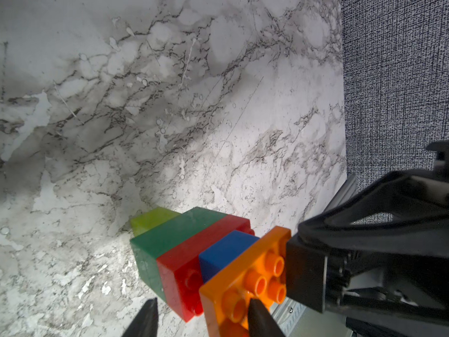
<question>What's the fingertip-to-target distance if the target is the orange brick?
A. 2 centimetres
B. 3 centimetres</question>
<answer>B. 3 centimetres</answer>
